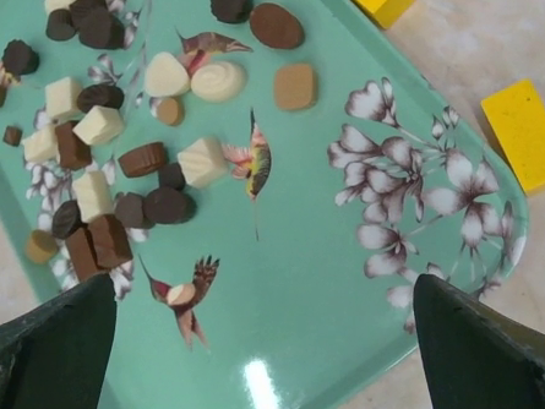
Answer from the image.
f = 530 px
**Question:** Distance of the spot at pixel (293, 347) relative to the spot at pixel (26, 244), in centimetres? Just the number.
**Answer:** 23.3

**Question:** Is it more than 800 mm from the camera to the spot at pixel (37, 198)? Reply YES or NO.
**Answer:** NO

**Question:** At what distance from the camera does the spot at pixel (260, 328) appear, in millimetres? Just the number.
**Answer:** 328

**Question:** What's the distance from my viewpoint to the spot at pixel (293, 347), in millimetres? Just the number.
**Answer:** 316

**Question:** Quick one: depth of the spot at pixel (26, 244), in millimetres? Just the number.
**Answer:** 413

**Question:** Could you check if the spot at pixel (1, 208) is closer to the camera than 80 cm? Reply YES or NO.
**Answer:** YES

